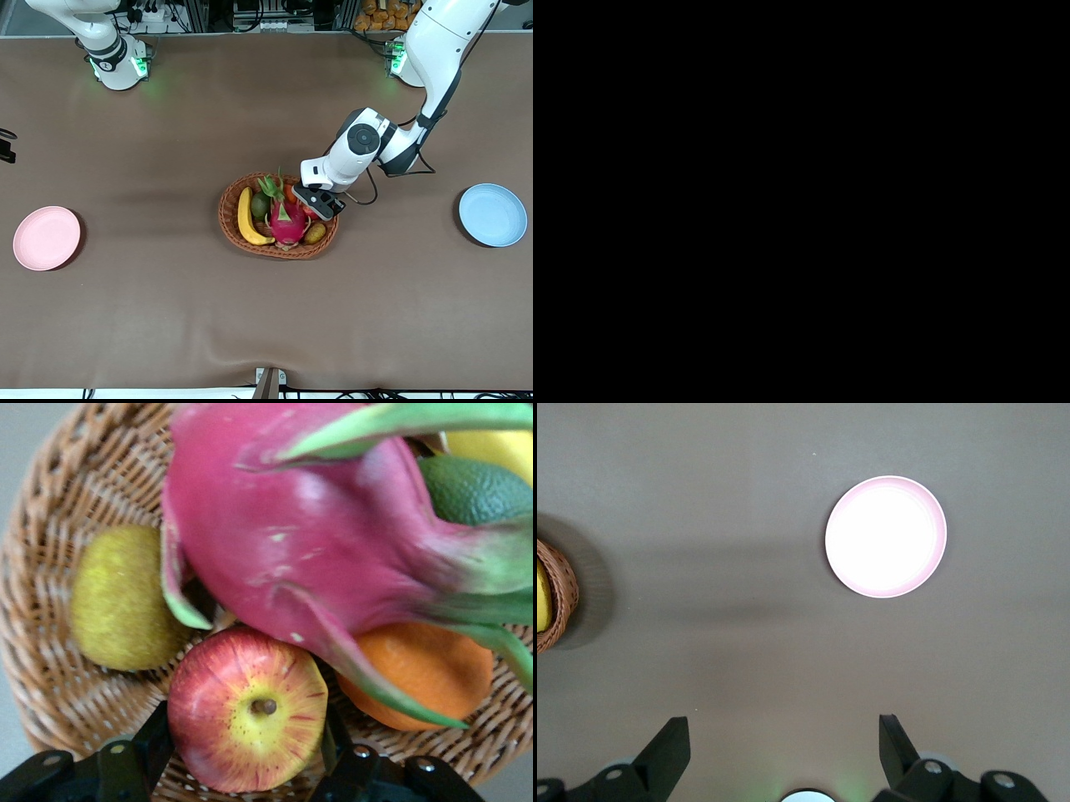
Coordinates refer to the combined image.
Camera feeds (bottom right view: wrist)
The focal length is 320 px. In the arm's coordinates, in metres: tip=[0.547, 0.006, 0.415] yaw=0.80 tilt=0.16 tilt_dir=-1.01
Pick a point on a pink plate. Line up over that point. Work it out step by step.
Pink plate: at (885, 537)
Going straight down, the gripper lands at: (805, 573)
Error right in the image ≈ 0.132 m
Error up in the image ≈ 0.063 m
Image right, in the arm's axes = (cos(yaw), sin(yaw)) = (cos(0.80), sin(0.80)) = (0.697, 0.717)
Image up, in the arm's axes = (-sin(yaw), cos(yaw)) = (-0.717, 0.697)
Move = error right * image right + error up * image up = 0.132 * (0.697, 0.717) + 0.063 * (-0.717, 0.697) = (0.047, 0.139) m
Goal = tip + move = (0.547, 0.006) + (0.047, 0.139) = (0.594, 0.145) m
Length of the move = sqrt(0.047^2 + 0.139^2) = 0.147 m
Lined up to begin with (within 0.02 m)? 0.147 >= 0.02, so no
